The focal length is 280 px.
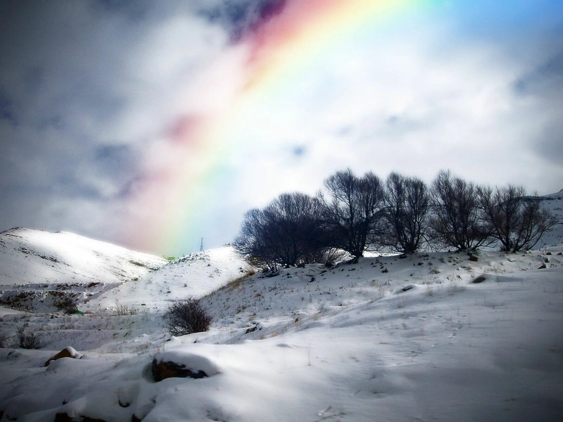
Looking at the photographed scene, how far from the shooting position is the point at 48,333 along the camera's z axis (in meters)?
14.3

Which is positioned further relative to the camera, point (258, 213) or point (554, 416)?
point (258, 213)

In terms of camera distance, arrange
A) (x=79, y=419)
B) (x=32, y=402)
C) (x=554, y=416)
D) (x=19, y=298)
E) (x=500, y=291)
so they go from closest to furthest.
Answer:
(x=554, y=416)
(x=79, y=419)
(x=32, y=402)
(x=500, y=291)
(x=19, y=298)

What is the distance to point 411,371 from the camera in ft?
11.3

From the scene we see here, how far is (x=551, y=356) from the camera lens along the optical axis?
124 inches

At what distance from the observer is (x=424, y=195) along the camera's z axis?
2158 cm

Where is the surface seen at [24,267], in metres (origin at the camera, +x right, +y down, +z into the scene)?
(-33.23, 7.36, 36.41)

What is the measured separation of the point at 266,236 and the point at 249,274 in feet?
13.4

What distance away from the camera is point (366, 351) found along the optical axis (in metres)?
4.28

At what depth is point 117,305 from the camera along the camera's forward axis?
71.5ft

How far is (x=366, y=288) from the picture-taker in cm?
1488

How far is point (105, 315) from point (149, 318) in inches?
188

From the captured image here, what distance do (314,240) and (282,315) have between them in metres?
13.2

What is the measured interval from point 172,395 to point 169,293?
2671 centimetres

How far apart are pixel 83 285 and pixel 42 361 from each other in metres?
28.9

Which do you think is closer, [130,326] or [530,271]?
[530,271]

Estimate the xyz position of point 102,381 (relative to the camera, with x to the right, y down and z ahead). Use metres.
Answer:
(-2.81, 2.68, 4.41)

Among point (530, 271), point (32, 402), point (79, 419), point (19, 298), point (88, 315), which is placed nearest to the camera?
point (79, 419)

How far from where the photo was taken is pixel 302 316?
992 cm

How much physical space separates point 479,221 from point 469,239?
66.8 inches

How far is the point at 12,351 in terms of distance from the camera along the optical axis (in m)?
8.23

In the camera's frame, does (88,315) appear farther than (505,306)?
Yes

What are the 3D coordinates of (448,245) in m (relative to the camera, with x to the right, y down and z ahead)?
(12.43, 2.55, 20.89)
